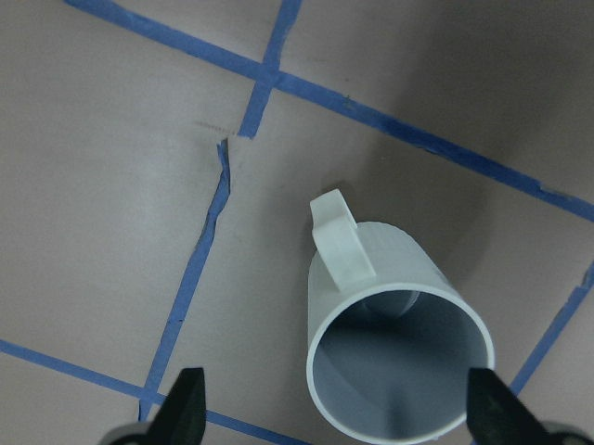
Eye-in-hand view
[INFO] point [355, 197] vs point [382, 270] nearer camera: point [382, 270]
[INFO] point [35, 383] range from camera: 0.31 m
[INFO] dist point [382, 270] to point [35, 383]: 0.27 m
